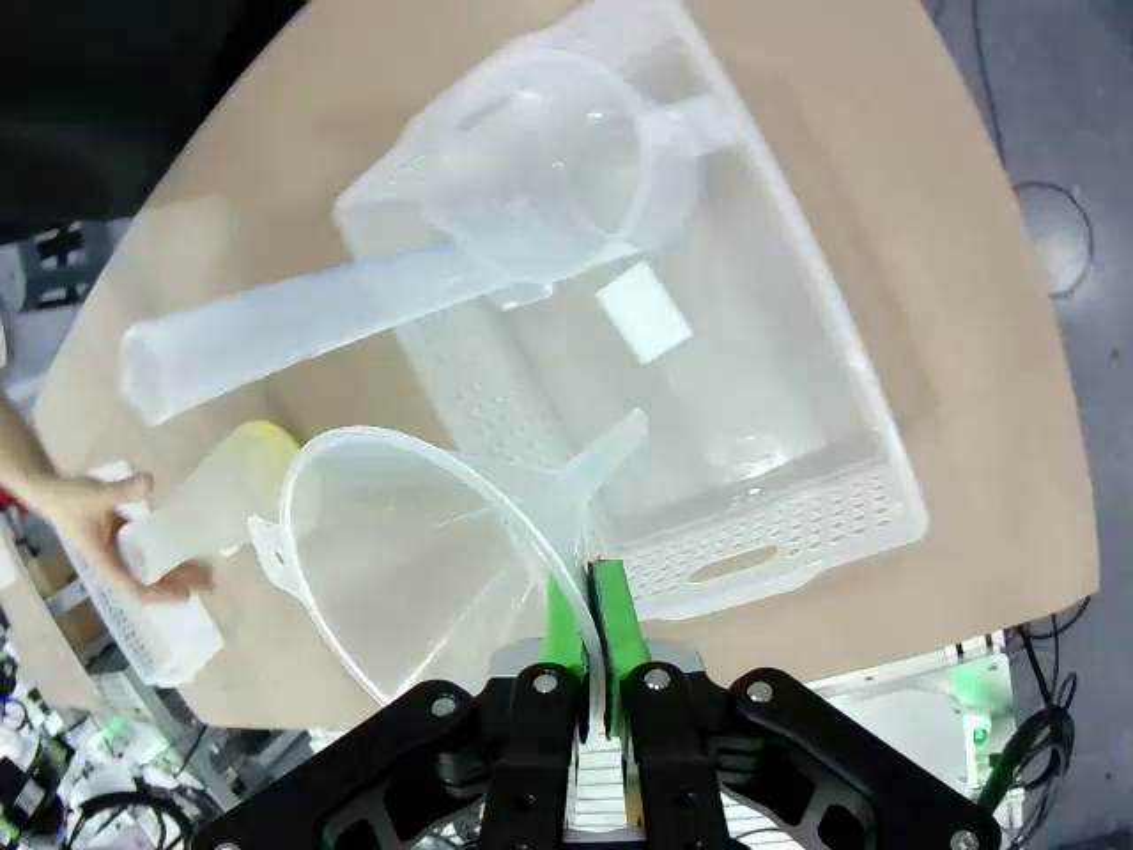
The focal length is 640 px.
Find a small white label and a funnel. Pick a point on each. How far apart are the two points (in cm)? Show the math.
Small white label: at (639, 305), depth ≈ 36.3 cm
Funnel: at (418, 549), depth ≈ 18.8 cm
Difference in the image plane ≈ 13.9 cm
Depth difference = 36.3 - 18.8 = 17.5 cm
Total distance = sqrt(difference in the image plane^2 + depth difference^2) = sqrt(13.9^2 + 17.5^2) = 22.3 cm
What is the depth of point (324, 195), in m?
0.423
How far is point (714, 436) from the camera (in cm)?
37.3
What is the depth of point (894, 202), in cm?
28.9
